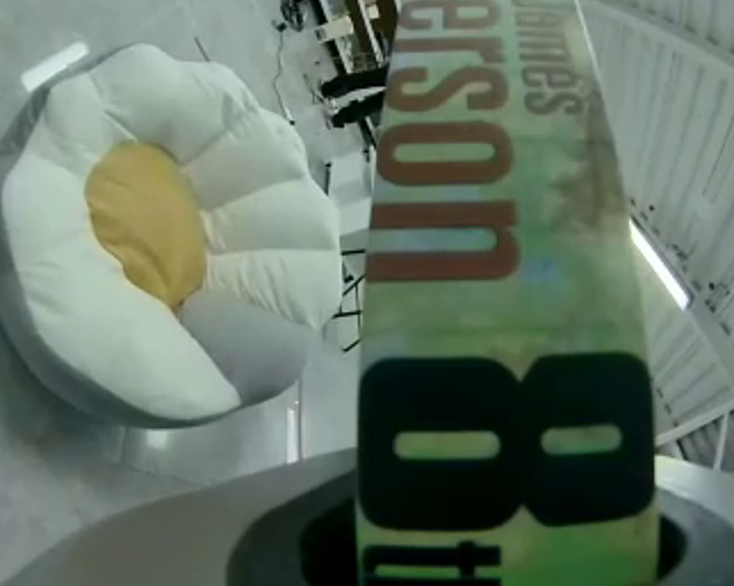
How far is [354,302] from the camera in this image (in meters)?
2.641

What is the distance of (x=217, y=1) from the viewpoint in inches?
66.84

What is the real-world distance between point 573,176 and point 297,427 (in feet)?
5.450

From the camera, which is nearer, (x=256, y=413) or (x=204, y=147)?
(x=204, y=147)

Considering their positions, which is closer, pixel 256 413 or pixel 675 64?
pixel 256 413

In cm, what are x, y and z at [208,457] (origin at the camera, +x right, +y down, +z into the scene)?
(-51.5, 50.4, 106.3)

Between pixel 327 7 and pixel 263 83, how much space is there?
2.543 metres

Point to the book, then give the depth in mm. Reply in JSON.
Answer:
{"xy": [486, 215], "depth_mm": 63}

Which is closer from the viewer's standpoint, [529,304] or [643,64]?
[529,304]

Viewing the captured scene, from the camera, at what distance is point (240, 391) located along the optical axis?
780 millimetres

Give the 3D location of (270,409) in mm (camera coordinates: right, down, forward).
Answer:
(-407, 470, 1442)

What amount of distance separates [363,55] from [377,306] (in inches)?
208.81

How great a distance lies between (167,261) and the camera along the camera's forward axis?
0.815 metres

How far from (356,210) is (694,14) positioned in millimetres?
2855

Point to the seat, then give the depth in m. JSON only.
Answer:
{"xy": [165, 249], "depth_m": 0.813}

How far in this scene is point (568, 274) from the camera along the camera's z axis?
0.182 feet

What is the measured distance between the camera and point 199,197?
99.0 cm

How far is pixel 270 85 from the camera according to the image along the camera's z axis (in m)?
2.234

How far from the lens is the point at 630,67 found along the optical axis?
2208mm
